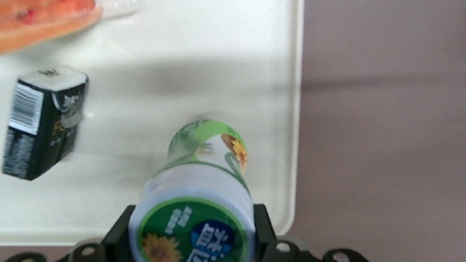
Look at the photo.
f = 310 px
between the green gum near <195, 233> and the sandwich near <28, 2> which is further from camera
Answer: The sandwich.
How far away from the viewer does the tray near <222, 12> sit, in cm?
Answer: 23.3cm.
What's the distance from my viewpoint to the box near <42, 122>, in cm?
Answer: 20.7cm.
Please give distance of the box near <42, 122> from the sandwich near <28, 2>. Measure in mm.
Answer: 77mm.
